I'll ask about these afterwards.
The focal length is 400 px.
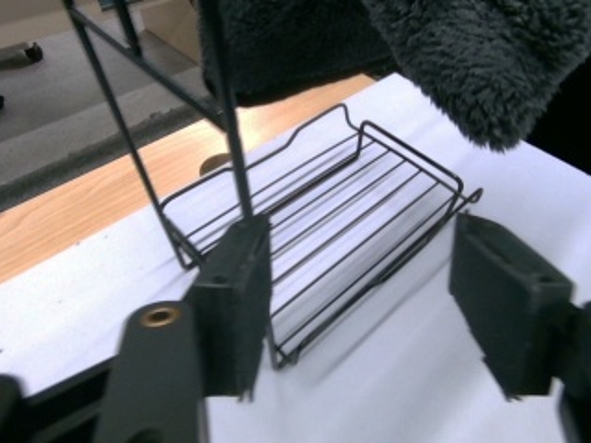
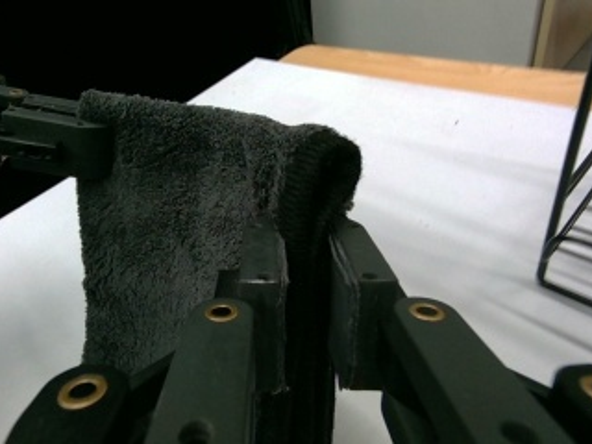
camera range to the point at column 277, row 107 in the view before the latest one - 467 millimetres
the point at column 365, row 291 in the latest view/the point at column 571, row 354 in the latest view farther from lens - The point at column 571, row 354 in the latest view
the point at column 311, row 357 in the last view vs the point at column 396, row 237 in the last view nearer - The point at column 311, row 357 in the last view
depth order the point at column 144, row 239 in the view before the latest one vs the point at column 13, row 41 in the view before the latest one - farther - The point at column 13, row 41 in the view before the latest one
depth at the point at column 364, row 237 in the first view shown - 331 millimetres
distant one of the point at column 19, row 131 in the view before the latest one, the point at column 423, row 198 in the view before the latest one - The point at column 19, row 131 in the view before the latest one
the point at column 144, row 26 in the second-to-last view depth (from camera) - 1875 millimetres
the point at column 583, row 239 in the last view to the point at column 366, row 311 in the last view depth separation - 178 millimetres
